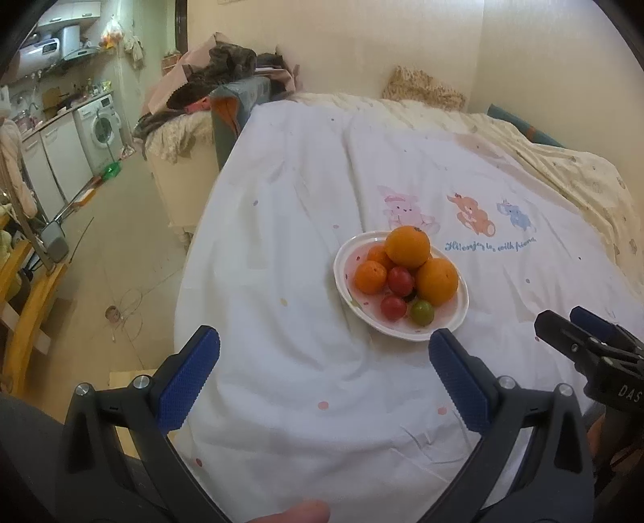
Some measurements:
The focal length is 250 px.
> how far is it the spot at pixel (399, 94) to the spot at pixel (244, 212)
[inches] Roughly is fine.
63 inches
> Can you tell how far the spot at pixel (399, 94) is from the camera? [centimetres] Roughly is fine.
138 centimetres
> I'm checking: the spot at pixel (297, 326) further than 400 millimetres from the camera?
nope
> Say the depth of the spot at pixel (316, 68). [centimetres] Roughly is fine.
127 centimetres
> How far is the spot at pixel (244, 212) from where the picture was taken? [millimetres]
382 millimetres
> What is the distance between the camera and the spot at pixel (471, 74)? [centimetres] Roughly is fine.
127 centimetres
